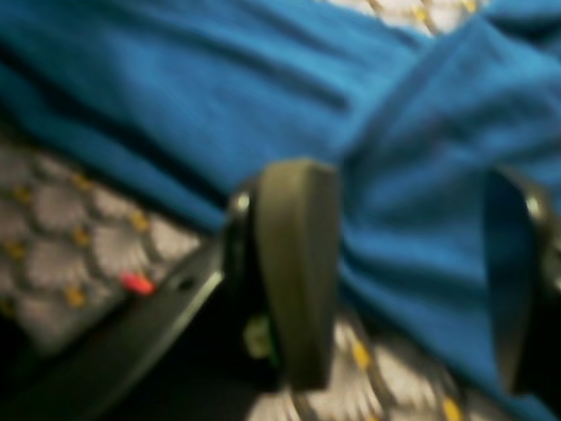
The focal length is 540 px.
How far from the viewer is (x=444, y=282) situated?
194mm

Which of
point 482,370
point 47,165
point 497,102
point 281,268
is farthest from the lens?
point 47,165

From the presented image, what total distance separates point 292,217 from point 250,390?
32 millimetres

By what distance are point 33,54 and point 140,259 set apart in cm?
12.6

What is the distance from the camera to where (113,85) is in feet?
0.91

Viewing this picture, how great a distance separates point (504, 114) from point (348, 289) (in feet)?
0.34

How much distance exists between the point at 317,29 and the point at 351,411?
0.19 m

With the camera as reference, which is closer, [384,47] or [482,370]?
[482,370]

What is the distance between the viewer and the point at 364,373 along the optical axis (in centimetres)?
18.9

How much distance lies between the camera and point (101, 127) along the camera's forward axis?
0.895 feet

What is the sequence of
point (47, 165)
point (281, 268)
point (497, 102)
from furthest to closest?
1. point (47, 165)
2. point (497, 102)
3. point (281, 268)

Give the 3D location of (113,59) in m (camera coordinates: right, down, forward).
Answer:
(-0.076, -0.071, 0.288)

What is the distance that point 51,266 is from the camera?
24.7 centimetres

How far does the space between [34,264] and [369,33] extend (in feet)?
0.61

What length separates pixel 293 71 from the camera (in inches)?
10.18

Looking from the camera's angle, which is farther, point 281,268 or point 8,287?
point 8,287

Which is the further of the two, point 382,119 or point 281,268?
point 382,119

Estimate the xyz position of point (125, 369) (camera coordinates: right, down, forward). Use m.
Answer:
(-0.018, 0.019, 0.070)

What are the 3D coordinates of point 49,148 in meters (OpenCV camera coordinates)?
(-0.103, -0.028, 0.284)

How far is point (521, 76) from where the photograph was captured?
8.76 inches

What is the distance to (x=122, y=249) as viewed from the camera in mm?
244

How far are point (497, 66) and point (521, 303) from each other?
0.17 m

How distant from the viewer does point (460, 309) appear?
0.19m
